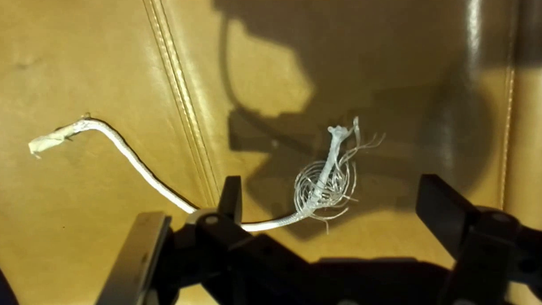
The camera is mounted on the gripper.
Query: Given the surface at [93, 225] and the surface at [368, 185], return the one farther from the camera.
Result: the surface at [93, 225]
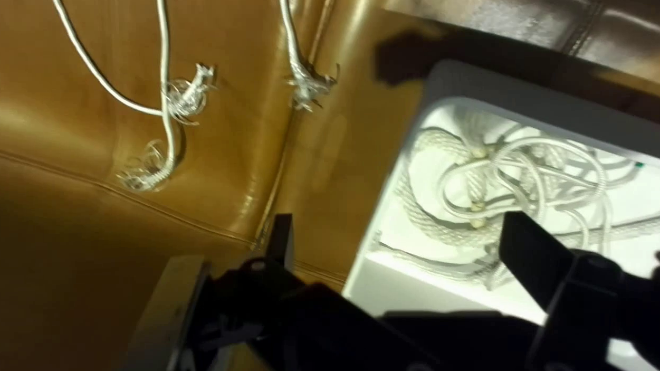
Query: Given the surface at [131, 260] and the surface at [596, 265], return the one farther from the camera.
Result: the surface at [131, 260]
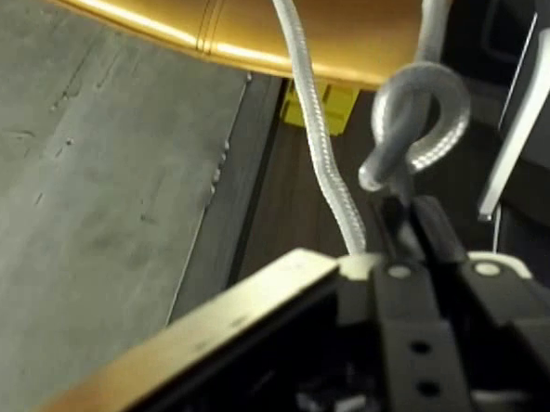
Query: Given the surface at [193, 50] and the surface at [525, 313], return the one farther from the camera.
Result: the surface at [193, 50]
